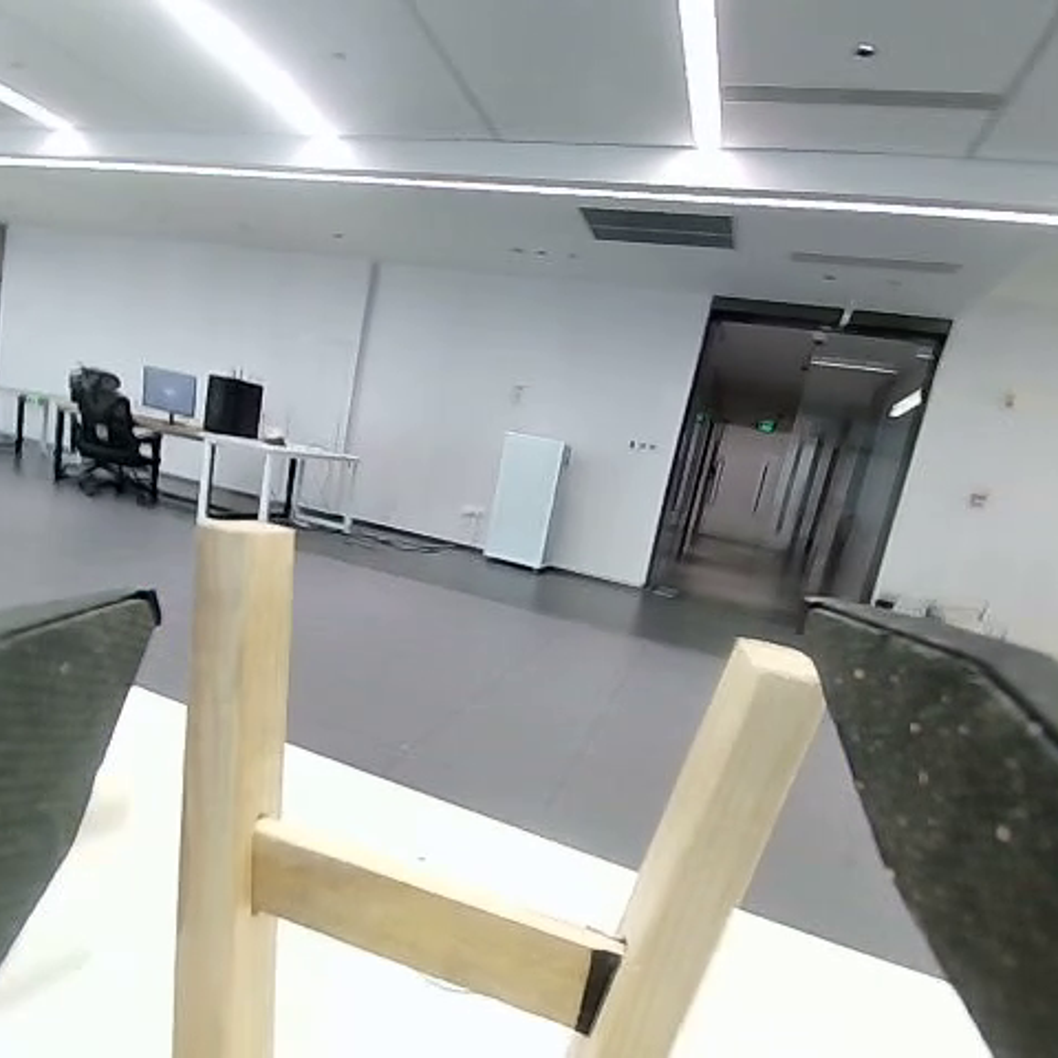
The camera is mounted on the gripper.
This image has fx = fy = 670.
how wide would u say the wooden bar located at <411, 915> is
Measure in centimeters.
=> Around 2.5 cm
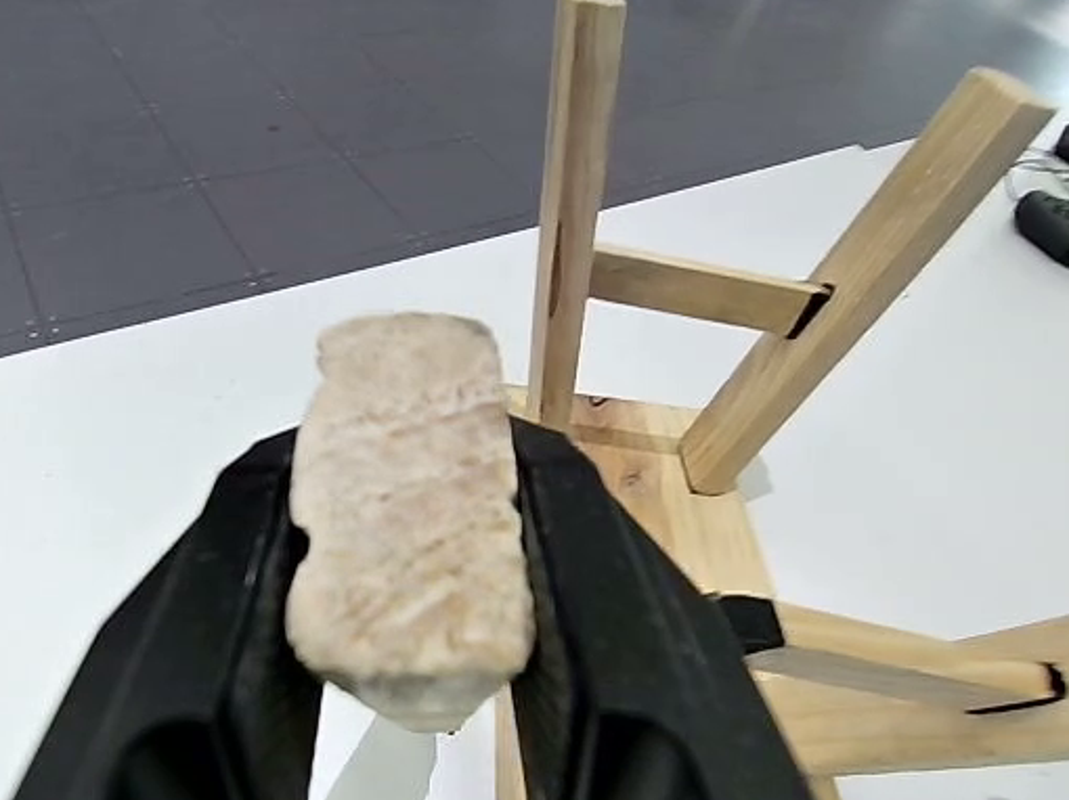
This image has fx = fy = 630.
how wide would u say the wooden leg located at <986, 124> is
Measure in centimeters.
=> Around 3.1 cm
